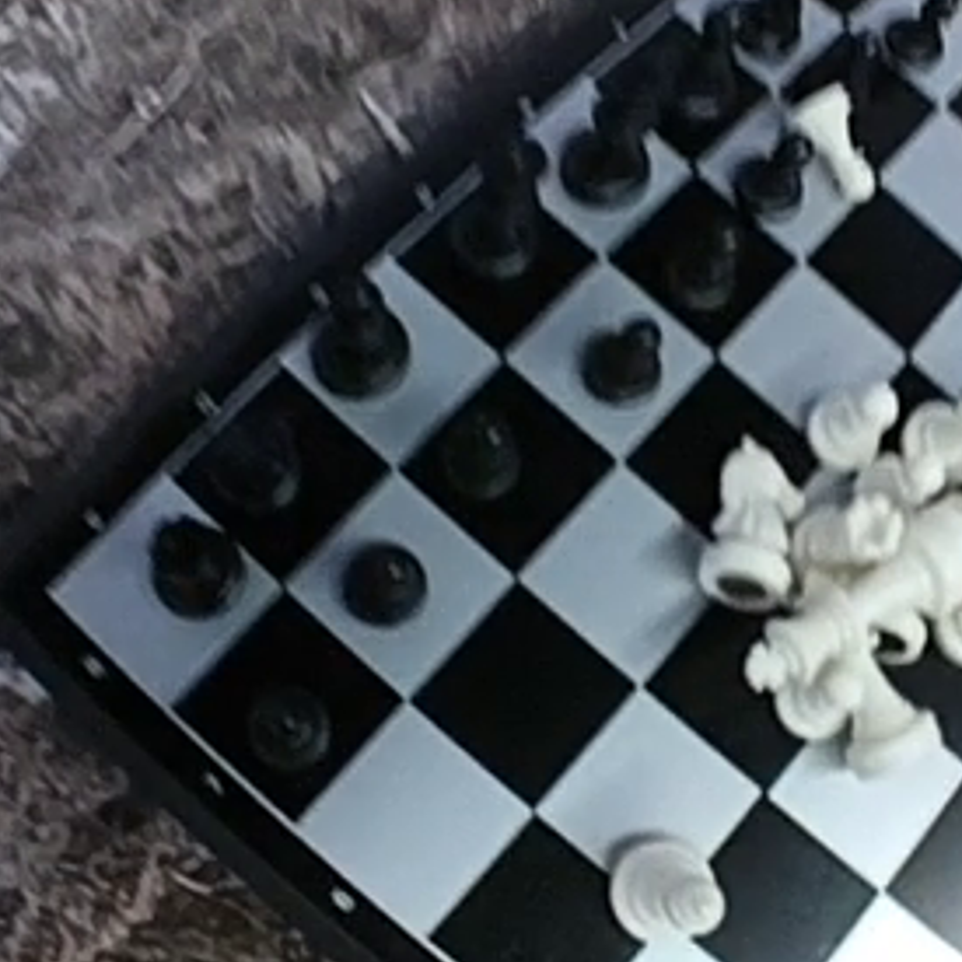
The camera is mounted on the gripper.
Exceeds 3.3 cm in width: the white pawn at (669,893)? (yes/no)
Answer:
No.
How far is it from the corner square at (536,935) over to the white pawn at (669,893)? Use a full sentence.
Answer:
In the real scene, the corner square at (536,935) and the white pawn at (669,893) are separated by 2.6 cm, point to point.
